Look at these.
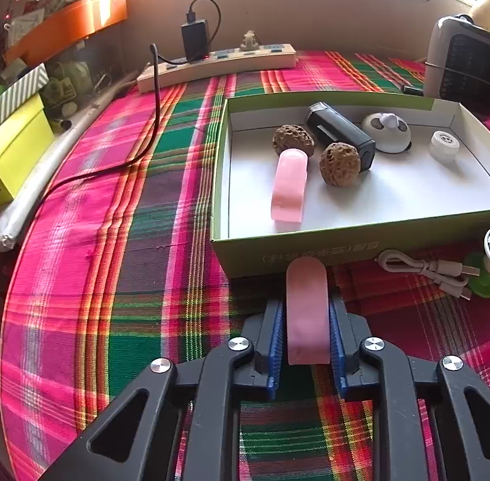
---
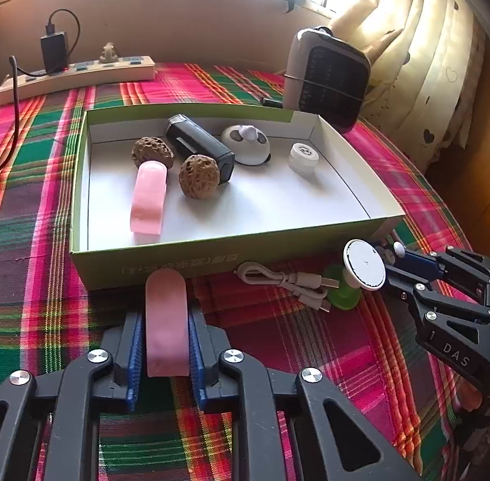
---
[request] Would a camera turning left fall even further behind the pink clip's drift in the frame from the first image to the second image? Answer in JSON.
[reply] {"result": "no"}
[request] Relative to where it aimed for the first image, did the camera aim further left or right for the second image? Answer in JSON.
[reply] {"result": "right"}
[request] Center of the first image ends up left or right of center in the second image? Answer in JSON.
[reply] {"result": "left"}
